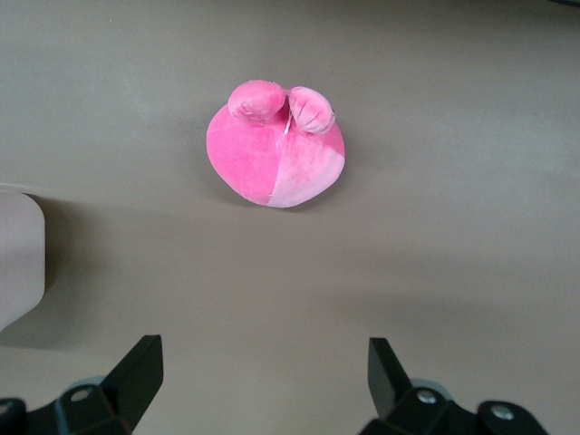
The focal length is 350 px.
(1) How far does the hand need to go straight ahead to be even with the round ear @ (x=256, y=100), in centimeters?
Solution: 20 cm.
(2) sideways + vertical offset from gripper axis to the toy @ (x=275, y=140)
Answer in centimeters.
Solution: 1 cm to the left, 12 cm up.
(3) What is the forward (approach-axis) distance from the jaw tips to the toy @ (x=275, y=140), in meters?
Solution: 0.25 m.
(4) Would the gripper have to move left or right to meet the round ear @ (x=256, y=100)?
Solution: Left.
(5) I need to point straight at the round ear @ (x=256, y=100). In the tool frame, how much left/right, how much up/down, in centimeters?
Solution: 2 cm to the left, 15 cm up.
